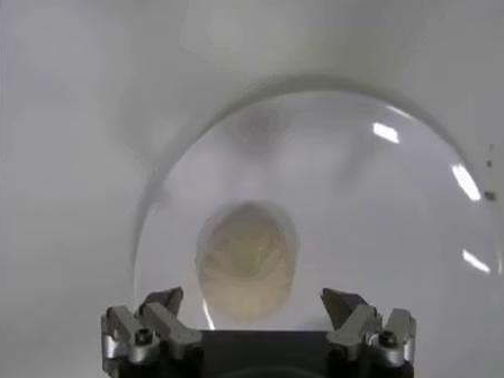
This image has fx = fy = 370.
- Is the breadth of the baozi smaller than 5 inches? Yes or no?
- Yes.
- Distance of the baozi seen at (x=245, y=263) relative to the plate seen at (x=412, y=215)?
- 6.5 inches.
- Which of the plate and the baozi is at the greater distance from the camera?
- The plate.
